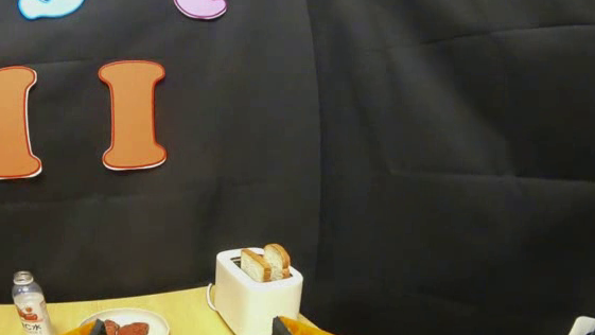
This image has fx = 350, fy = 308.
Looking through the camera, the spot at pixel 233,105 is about 89.3 centimetres away.
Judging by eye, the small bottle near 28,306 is 42.6 centimetres from the camera.
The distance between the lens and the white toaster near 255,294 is 54.1 centimetres.
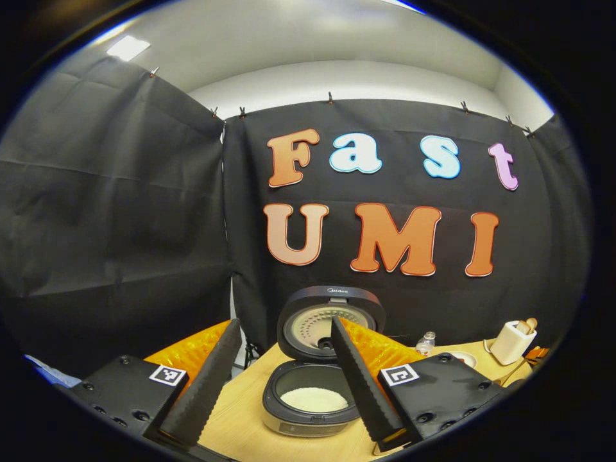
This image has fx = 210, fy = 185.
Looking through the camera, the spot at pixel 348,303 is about 35.0 centimetres away.
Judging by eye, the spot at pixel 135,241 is 51.2 centimetres from the camera.
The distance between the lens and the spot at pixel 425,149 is 74.7 centimetres.
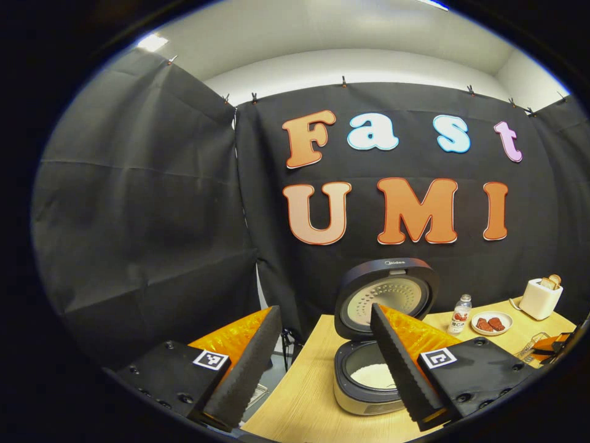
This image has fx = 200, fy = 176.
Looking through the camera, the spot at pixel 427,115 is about 64.3 centimetres away.
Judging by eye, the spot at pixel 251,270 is 95.5 centimetres from the camera.
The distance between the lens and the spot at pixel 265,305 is 102.7 centimetres.
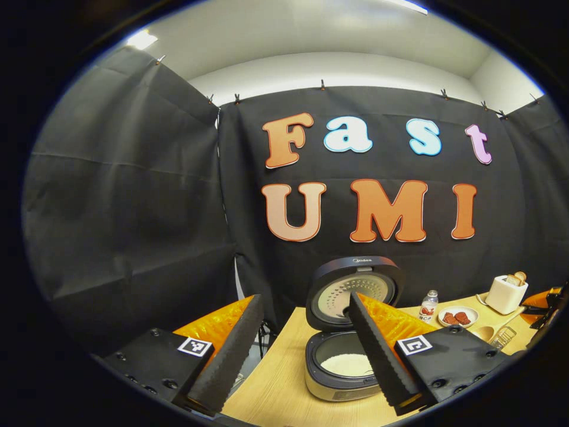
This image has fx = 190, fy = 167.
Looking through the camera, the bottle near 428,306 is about 45.1 centimetres away.
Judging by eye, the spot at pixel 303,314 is 75.8 centimetres from the camera.
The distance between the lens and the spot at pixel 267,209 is 94.2 centimetres.
